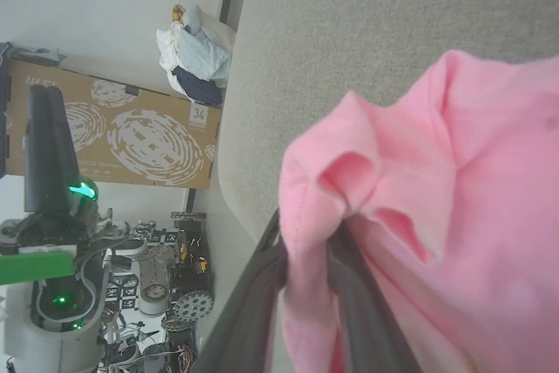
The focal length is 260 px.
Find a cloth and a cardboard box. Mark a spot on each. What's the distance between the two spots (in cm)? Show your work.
Cloth: pixel (203, 90), depth ~ 132.1 cm
Cardboard box: pixel (143, 133), depth ~ 134.6 cm
Offset in the image plane ~ 38.2 cm
Depth offset = 134.6 - 132.1 = 2.5 cm
Distance = sqrt(offset in the image plane**2 + depth offset**2) = sqrt(38.2**2 + 2.5**2) = 38.3 cm
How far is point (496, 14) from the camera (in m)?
0.099
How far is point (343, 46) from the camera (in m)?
0.174
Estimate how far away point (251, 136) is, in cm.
30.6
